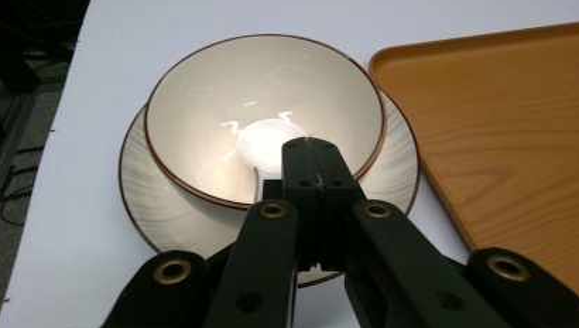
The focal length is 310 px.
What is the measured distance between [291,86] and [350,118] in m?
0.04

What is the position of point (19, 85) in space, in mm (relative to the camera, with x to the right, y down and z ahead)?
(-1047, -304, 1169)

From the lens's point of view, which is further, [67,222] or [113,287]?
[67,222]

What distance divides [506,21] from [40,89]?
152.5 cm

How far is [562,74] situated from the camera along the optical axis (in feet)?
0.89

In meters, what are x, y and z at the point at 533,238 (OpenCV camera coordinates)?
(0.144, 0.044, 0.180)

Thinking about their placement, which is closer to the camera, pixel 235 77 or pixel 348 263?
pixel 348 263

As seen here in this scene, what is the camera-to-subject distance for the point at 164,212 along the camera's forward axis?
0.18 m

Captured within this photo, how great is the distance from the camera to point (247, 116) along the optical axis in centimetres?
19.6

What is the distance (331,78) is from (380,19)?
194 millimetres

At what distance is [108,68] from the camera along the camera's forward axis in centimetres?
28.0

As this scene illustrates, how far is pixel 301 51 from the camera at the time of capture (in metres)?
0.18

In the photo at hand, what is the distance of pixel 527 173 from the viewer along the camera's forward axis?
208mm

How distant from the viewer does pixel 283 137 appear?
0.644 feet

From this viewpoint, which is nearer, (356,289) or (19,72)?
(356,289)

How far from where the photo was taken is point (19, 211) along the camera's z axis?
90.1 centimetres

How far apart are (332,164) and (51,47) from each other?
4.916 feet

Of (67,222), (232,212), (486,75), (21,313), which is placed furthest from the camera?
(486,75)

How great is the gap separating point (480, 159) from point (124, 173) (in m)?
0.23

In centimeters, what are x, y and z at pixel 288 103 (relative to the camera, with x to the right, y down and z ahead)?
(0.0, -3.8, 19.6)

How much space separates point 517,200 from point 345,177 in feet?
0.55

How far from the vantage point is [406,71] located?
26.8cm

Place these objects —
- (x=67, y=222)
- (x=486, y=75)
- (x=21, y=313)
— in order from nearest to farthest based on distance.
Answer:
(x=21, y=313) → (x=67, y=222) → (x=486, y=75)
